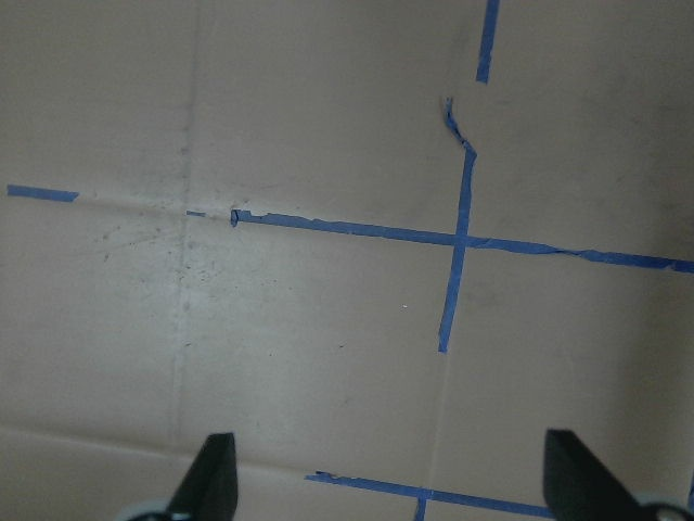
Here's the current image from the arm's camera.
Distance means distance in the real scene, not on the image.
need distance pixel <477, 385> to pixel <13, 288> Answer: 18.0 inches.
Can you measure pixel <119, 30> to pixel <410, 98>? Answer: 10.6 inches.
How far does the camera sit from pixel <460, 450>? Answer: 18.2 inches.
